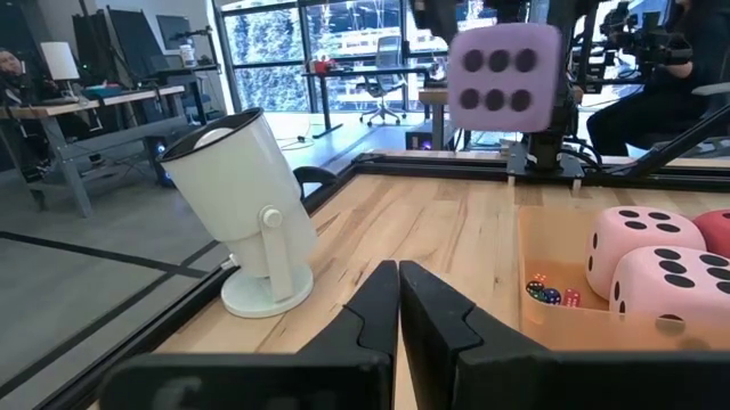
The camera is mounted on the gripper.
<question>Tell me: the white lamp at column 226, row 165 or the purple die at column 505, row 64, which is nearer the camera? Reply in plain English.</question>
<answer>In the depth comparison of the white lamp at column 226, row 165 and the purple die at column 505, row 64, the closer one is the purple die.</answer>
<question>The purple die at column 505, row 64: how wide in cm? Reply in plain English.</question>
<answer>In reality, the purple die at column 505, row 64 is 8 centimetres wide.</answer>
